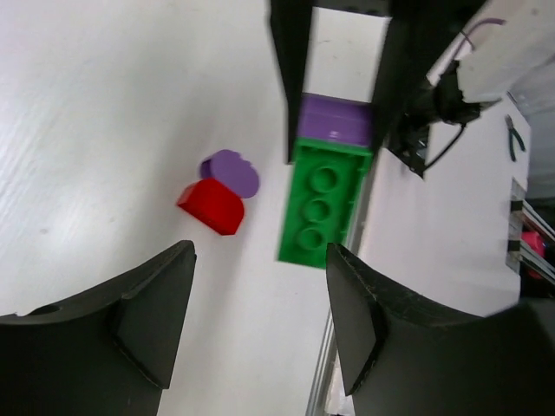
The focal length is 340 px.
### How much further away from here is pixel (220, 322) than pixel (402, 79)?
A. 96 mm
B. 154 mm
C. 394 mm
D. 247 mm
D. 247 mm

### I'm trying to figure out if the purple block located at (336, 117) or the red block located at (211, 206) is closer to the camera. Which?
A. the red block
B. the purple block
B. the purple block

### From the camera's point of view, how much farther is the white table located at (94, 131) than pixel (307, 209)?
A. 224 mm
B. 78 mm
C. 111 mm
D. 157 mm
D. 157 mm

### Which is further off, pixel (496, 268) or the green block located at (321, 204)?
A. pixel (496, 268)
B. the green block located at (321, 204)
A. pixel (496, 268)

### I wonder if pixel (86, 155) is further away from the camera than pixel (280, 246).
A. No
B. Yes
B. Yes

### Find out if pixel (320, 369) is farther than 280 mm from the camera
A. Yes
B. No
A. Yes

